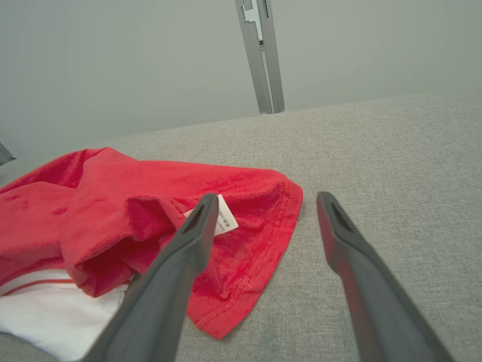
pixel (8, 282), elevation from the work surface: 1.8 centimeters
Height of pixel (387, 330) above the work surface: 10.1 centimeters
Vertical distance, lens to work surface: 16.9 centimeters
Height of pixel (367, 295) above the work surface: 10.0 centimeters
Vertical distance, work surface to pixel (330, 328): 0.0 centimeters
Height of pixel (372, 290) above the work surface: 10.0 centimeters
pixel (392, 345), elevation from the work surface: 10.2 centimeters
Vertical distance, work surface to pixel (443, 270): 0.0 centimeters
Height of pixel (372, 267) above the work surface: 9.9 centimeters
